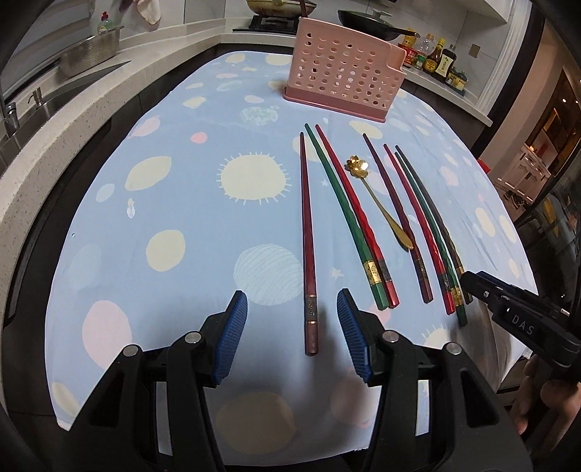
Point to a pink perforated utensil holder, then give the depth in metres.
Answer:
(345,69), 0.260 metres

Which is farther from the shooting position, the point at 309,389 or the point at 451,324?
the point at 451,324

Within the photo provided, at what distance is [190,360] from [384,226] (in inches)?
7.43

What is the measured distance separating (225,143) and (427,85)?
0.922m

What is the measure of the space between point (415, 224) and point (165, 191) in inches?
9.65

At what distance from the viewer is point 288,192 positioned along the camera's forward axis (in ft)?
0.649

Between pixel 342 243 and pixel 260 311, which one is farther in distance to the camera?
pixel 342 243

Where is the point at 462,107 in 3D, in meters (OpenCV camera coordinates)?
(0.800, -0.597, 0.678)

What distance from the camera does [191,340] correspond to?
72 mm

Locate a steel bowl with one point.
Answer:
(90, 50)

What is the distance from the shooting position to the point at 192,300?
5.21 inches

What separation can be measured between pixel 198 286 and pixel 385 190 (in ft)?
0.678

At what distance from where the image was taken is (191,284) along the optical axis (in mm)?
138

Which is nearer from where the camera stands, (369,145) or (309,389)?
(309,389)

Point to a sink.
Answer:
[65, 90]

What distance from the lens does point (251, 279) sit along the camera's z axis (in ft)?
0.487

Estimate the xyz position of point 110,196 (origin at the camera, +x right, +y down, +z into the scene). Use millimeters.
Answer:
(-174, -38, 162)

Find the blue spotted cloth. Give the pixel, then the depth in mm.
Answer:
[182,203], 172 mm

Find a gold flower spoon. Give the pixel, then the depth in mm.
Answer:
(357,167), 225 mm

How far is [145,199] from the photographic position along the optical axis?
16.6 cm

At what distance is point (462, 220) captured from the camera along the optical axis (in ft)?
0.759

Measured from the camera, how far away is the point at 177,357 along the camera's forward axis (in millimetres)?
63
